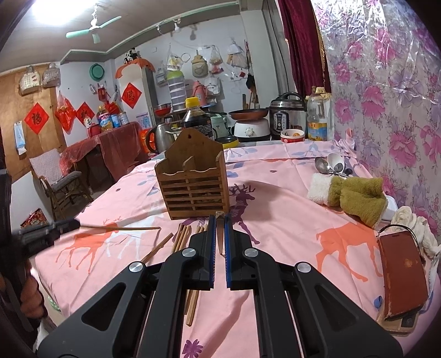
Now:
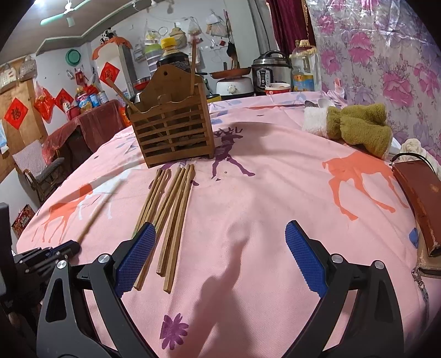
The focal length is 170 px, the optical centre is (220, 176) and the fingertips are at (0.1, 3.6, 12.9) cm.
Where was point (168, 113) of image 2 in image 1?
[192, 179]
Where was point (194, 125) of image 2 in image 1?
[213, 193]
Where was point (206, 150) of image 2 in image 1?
[222, 212]
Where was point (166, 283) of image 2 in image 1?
[188, 320]
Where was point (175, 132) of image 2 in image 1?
[197, 196]
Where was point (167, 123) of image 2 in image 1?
[190, 187]
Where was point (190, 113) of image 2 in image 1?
[211, 182]
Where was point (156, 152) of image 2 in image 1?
[179, 208]
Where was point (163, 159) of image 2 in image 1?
[184, 214]
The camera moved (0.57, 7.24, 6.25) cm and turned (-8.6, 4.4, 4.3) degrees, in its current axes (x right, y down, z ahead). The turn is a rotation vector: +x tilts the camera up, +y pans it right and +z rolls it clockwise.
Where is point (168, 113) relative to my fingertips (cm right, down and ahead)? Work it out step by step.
Match in image 1: (192, 179)
Lens distortion: too large to triangulate
Depth by eye: about 27.7 cm
Right of the camera: about -9.2 cm
Down from the camera: about -11.3 cm
From the fingertips = (right, down, depth) - fingertips = (-9.2, -11.3, 27.7) - (0.1, 3.6, 12.9) = (-9.3, -14.9, 14.8) cm
Is that point where the fingertips would close? no
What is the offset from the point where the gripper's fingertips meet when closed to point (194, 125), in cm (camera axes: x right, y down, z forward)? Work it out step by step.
Match in image 1: (213, 193)
Lens distortion: small
Corrected for the turn = (213, 193) rotated by (8.6, -4.4, -4.3) degrees = (200, 168)
Shift in y = 168 - 125 = 43 px
Pixels from centre = 168 - 176 = -8 px
Depth = (focal length * move down - pixels from centre * move ahead) / shift = (170 * 7.24 - (-8) * 6.25) / 43 = (1230.8 - (-50)) / 43 = 1280.8 / 43 = 29.8 cm
Right of the camera: about -4.8 cm
Down from the camera: about -9.2 cm
From the fingertips = (right, down, depth) - fingertips = (-4.8, -9.2, 29.8) - (0.1, 3.6, 12.9) = (-4.9, -12.8, 16.9) cm
Is that point where the fingertips would close? no
